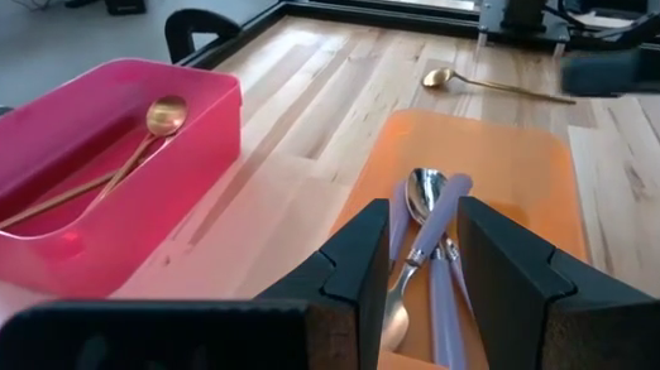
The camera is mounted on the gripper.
**Question:** Within 5 cm, is the end effector aimed at the silver spoon near column 426, row 185? Write 1 for yes and 0 for no.
**Answer:** 0

**Question:** alignment move for the pink bin near column 68, row 254, in cm?
**Answer:** left 17.7 cm / down 6.8 cm

**Question:** How far forward of the tool tip is the silver spoon near column 426, row 185, along the tool axis, in cm?
**Answer:** 17.9 cm

**Question:** From the wrist camera view, how far is the gold spoon near column 440, row 75 from the fingertips, in cm?
**Answer:** 40.1 cm

**Question:** Approach-axis distance from fingertips to the pink bin near column 68, row 254, please. [cm]
**Answer:** 8.0 cm

